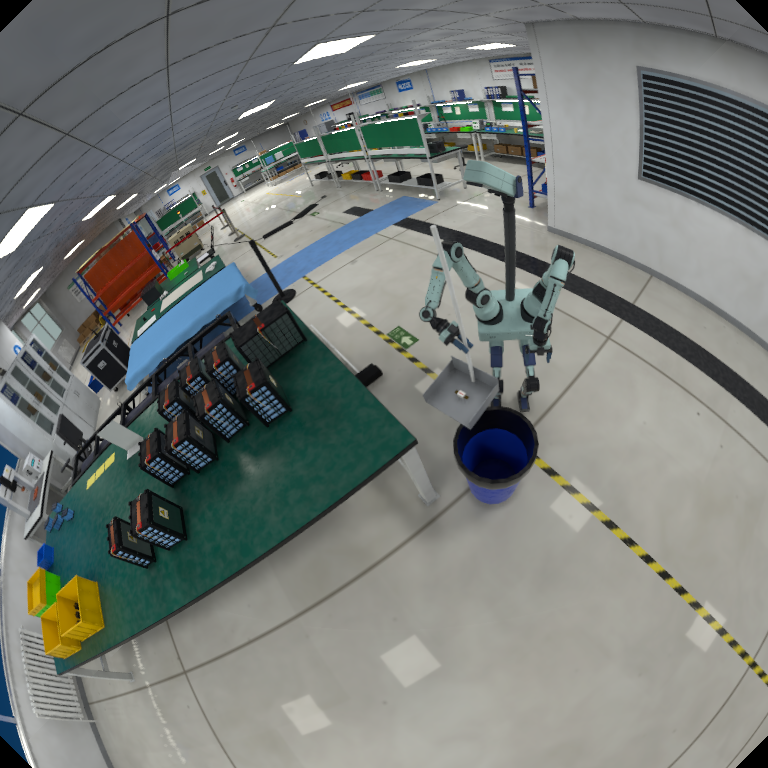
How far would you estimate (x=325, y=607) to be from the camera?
1.52 meters

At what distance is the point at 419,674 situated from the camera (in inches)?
45.57

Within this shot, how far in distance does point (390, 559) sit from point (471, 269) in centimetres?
161.8

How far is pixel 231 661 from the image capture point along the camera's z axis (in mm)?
1344

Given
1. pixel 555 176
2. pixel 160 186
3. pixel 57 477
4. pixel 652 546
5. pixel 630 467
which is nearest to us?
pixel 652 546

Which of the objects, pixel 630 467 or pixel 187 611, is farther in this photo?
pixel 187 611

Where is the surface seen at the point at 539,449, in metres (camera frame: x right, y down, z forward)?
(0.979, 0.412, 1.781)

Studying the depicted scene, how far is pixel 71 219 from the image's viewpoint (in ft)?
7.10

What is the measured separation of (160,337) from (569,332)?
15.260 ft

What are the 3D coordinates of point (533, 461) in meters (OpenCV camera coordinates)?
(0.662, 0.343, 1.253)

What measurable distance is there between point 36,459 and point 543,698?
5596mm

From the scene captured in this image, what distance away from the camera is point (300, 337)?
177.3 cm

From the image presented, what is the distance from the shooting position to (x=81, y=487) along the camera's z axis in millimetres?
1678

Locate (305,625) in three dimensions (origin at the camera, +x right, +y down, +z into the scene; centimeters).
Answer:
(-47.6, 146.5, 146.8)

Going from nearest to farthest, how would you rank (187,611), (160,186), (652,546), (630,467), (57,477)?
1. (652,546)
2. (630,467)
3. (187,611)
4. (57,477)
5. (160,186)

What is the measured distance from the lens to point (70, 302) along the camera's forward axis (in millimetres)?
7038

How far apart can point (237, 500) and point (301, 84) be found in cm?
535.8

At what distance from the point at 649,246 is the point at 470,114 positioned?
607.3 centimetres

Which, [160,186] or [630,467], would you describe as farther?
[160,186]

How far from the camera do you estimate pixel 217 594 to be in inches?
66.45

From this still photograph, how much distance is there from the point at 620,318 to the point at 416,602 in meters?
2.71

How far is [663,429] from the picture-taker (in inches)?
60.01

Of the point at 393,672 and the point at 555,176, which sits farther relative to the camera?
the point at 555,176
